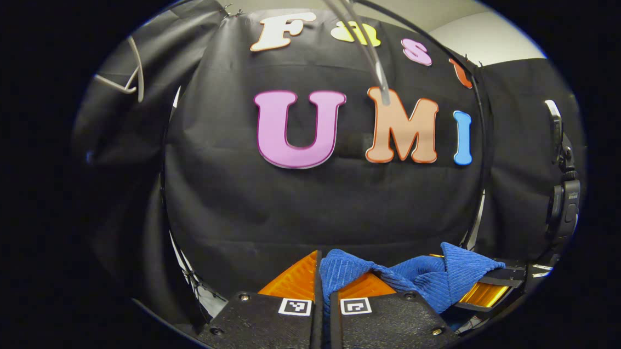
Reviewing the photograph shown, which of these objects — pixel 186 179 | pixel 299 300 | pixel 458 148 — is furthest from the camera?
pixel 458 148

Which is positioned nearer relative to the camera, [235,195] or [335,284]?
[335,284]

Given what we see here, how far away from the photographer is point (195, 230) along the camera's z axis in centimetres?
48.7

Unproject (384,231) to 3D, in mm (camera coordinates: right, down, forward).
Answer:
(260, 234, 556)

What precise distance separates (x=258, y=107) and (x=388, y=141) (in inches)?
17.32

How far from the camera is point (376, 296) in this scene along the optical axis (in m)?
0.06

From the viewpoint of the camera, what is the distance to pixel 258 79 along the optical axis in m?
0.49

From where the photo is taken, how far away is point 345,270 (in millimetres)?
98

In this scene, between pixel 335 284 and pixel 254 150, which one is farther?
pixel 254 150

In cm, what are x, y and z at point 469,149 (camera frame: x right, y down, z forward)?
(72.5, -13.0, 54.7)

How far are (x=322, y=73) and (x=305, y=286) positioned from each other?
62.5 cm

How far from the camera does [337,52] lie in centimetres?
49.9

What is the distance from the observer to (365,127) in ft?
1.73

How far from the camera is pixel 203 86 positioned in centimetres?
46.2

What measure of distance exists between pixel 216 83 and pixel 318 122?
404 millimetres

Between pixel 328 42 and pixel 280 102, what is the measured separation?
1.177 ft

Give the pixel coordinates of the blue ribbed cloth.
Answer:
[408,274]

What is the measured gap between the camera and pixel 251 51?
18.86 inches
